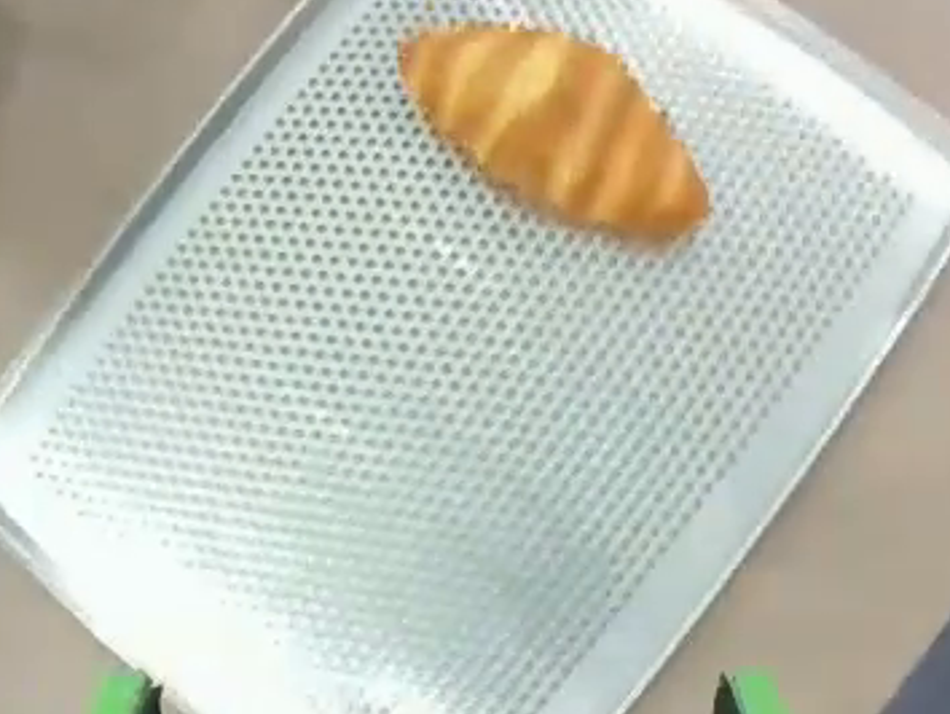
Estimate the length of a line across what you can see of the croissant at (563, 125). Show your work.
True size ≈ 14.5 cm
Edges: (418, 34), (707, 215)
Size in the image = √((707 − 418)² + (215 − 34)²) = 341 px
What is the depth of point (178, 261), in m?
0.433
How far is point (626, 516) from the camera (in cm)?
40.1
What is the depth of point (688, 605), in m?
0.394
